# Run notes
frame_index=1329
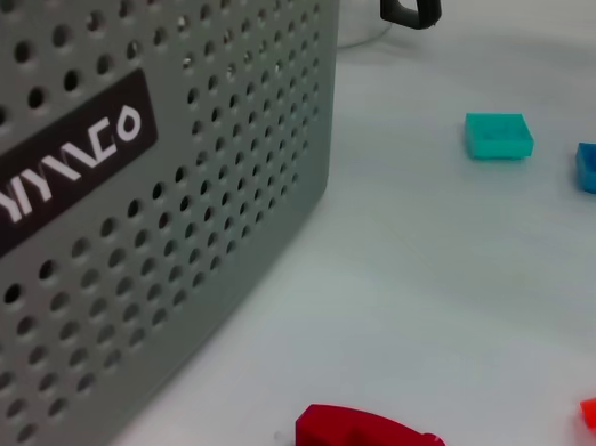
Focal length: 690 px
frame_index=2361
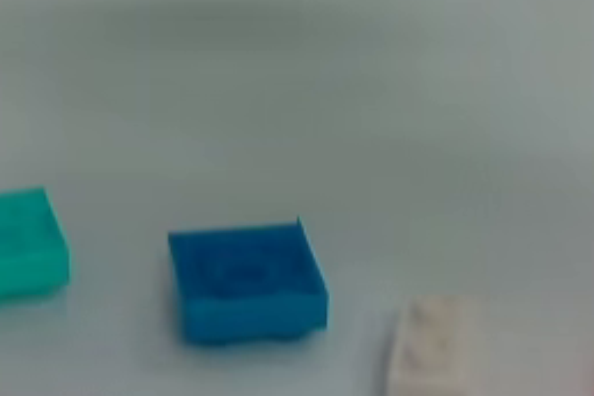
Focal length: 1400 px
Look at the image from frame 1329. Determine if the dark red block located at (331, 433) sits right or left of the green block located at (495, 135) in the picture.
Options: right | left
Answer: left
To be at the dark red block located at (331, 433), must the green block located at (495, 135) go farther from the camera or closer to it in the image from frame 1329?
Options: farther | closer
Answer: closer
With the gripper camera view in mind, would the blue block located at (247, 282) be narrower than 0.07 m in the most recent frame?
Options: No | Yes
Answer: Yes
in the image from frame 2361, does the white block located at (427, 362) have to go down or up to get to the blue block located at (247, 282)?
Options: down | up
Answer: up
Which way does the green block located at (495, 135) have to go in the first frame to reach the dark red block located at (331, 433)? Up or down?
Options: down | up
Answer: down
